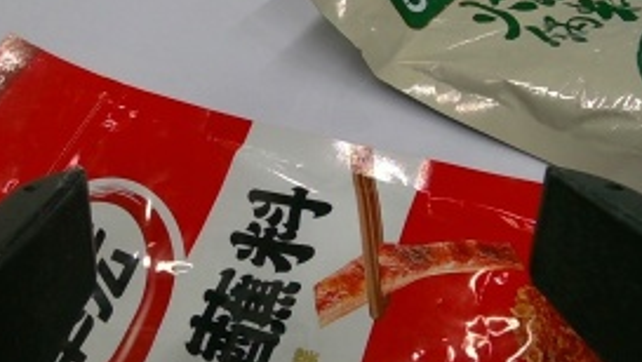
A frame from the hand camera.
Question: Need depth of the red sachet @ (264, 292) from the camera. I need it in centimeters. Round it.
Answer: 14 cm

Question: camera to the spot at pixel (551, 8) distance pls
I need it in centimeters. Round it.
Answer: 20 cm

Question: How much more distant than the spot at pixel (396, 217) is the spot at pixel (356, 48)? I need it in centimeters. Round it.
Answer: 5 cm

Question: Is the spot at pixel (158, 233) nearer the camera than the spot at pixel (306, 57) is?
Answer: Yes

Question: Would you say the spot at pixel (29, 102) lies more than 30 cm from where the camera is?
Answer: No

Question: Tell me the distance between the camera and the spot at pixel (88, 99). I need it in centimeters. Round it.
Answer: 18 cm

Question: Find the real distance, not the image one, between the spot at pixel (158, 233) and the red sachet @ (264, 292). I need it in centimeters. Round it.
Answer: 4 cm

